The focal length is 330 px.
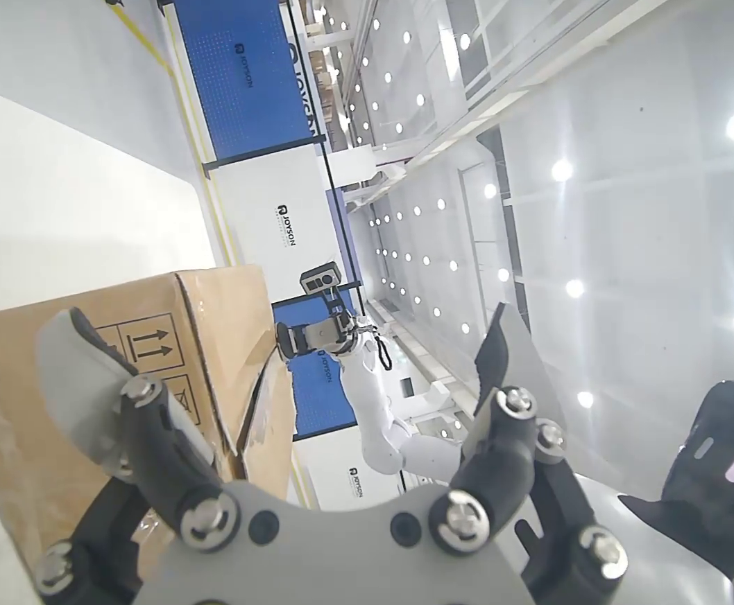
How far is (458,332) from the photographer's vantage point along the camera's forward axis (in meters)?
7.623

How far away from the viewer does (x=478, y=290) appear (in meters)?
6.823

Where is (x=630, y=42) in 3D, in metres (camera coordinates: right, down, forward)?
(3.126, -3.054, 3.777)

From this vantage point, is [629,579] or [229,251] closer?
[629,579]

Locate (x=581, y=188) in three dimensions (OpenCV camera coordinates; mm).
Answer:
(3003, -1596, 4769)

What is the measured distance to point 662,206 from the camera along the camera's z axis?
4038 millimetres

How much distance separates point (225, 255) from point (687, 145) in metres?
5.121

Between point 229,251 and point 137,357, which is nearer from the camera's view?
point 137,357

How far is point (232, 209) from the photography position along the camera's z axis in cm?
294.1

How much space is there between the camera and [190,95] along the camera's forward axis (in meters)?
2.758

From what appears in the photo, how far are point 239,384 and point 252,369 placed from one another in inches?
1.92

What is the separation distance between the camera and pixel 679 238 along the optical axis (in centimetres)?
396.4

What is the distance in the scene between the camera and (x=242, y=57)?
108.88 inches

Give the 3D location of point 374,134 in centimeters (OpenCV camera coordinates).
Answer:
(17.2, -349.3, 682.2)

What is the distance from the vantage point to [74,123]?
123.9 centimetres

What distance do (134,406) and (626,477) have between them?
6.579 m

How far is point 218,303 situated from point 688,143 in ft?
17.586

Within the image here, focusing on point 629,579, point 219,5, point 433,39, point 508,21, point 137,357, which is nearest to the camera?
point 137,357

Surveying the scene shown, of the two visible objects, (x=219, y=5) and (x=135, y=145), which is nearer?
(x=135, y=145)

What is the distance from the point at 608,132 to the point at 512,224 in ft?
6.141

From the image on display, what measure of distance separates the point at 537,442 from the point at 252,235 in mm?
3180

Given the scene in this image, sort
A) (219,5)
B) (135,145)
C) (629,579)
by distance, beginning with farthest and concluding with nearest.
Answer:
(219,5) > (135,145) > (629,579)

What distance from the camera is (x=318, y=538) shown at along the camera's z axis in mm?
55
